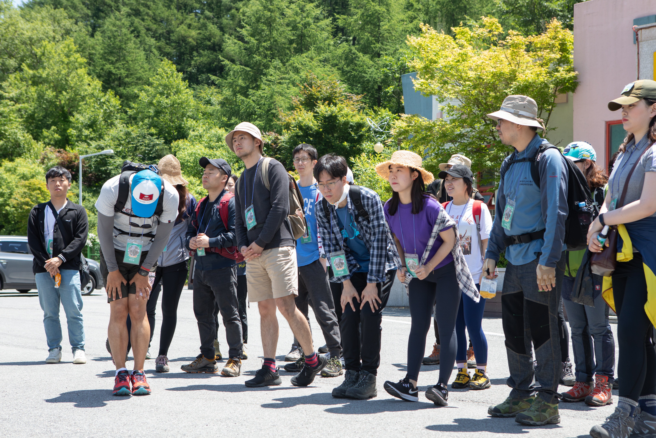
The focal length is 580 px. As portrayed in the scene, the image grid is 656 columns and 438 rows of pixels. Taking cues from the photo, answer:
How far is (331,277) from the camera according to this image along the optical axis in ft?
20.7

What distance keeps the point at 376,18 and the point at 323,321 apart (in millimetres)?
44552

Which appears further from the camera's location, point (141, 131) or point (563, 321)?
point (141, 131)

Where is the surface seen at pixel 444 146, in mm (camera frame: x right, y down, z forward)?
(3202, -1997, 15977)

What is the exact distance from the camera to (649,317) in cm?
342

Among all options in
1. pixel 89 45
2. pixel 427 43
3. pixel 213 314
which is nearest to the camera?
pixel 213 314

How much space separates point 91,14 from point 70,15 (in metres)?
2.27

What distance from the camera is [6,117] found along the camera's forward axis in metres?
51.4

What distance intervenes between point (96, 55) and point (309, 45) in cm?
2459

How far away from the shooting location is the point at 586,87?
16.4 meters

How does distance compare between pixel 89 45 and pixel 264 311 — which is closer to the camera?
pixel 264 311

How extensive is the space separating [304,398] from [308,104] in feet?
94.7

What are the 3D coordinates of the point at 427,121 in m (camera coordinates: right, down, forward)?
(2.74, -2.69, 16.05)

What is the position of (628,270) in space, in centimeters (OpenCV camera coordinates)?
(185, 32, 358)

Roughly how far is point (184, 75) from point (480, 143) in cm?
5368

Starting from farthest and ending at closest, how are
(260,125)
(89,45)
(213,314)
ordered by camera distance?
(89,45)
(260,125)
(213,314)

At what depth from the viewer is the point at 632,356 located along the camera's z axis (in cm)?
352

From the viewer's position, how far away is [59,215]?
7.03 meters

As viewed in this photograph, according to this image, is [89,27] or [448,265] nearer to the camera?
[448,265]

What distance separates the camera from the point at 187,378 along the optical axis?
571 centimetres

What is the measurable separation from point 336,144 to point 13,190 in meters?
23.9

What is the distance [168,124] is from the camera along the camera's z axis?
173 ft

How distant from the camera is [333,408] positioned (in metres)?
4.38
